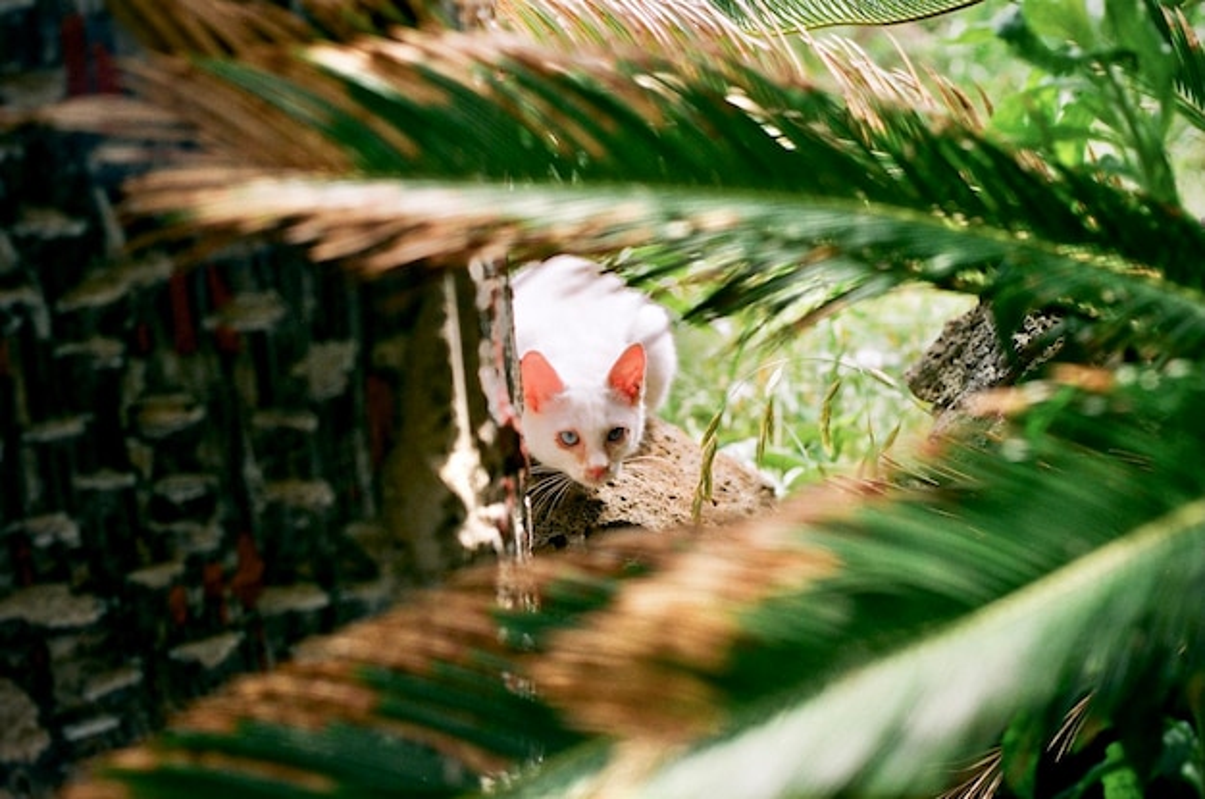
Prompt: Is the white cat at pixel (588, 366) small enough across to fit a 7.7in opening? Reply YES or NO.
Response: YES

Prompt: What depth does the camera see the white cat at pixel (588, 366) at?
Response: The white cat at pixel (588, 366) sits about 172.4cm away.

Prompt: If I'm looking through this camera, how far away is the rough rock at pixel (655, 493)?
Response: It's about 159.7cm away.

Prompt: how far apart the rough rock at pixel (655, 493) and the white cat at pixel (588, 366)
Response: ~16.6cm

